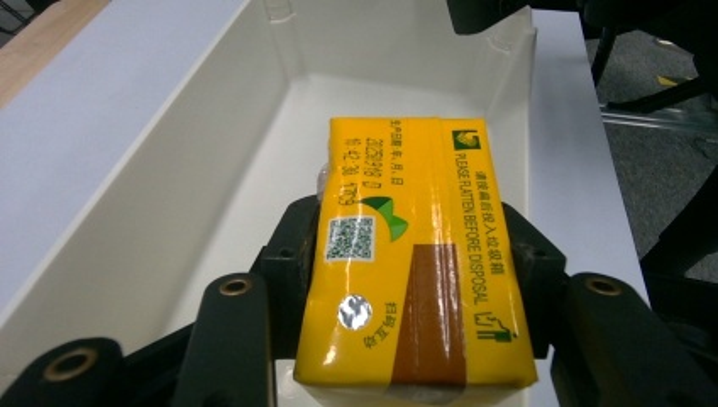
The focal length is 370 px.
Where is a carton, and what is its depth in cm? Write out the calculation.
Location: (407, 273)
Edges: (316, 250), (509, 253)
Size in the image = √((509 − 316)² + (253 − 250)²) = 193 px
Real size ≈ 4.3 cm
Depth = focal length × real size ÷ size in the image = 370 × 4.3 ÷ 193 = 8.2 cm
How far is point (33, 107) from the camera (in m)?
0.313
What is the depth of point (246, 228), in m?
0.246
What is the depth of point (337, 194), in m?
0.091
